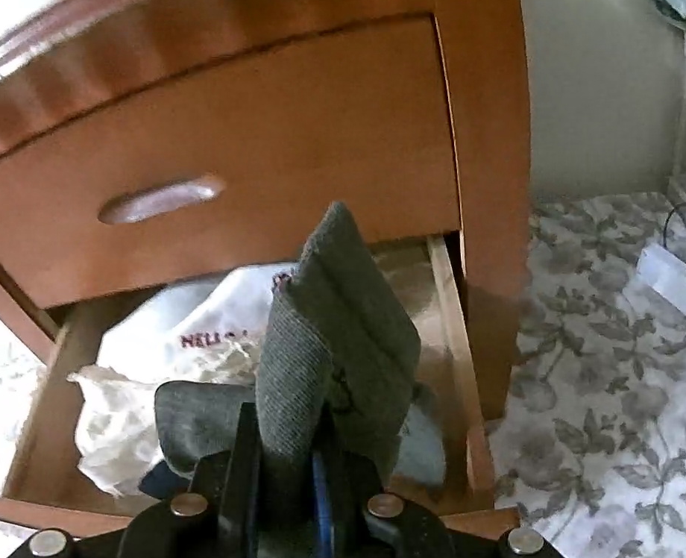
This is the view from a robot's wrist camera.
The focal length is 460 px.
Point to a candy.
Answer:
I can't find the candy in this picture.
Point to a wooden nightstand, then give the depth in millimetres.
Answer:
241,127, 251 mm
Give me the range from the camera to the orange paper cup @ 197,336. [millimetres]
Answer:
I don't see an orange paper cup.
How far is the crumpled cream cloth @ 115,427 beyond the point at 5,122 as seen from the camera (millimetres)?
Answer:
approximately 64 mm
